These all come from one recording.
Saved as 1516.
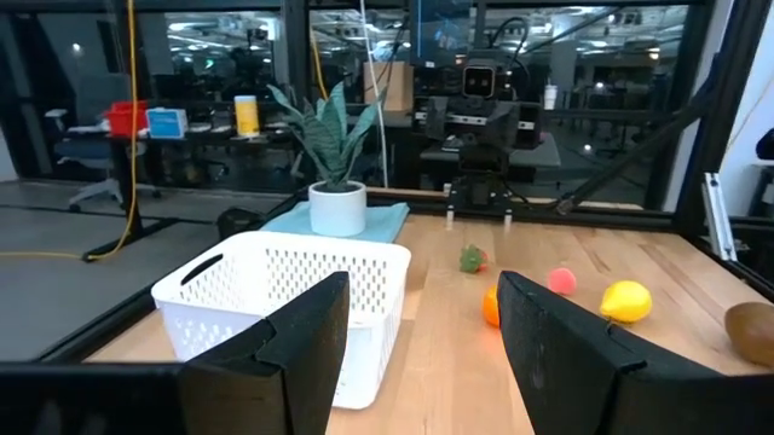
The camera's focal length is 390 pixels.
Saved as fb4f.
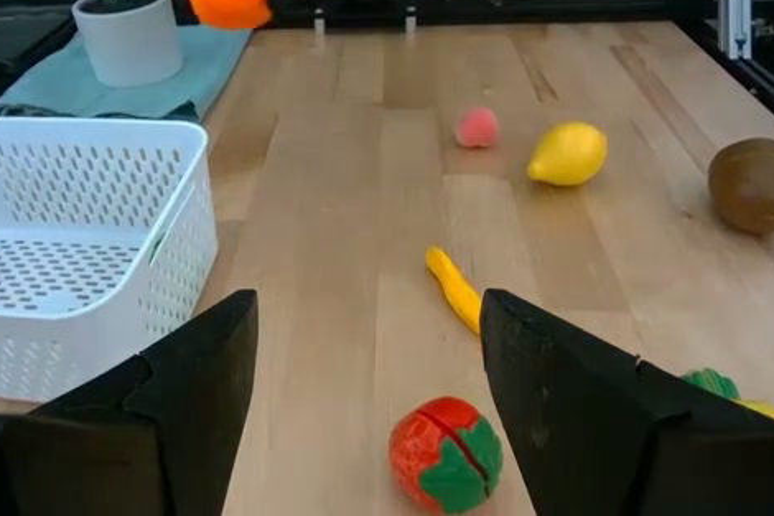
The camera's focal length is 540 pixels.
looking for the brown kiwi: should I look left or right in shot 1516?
Right
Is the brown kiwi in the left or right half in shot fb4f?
Right
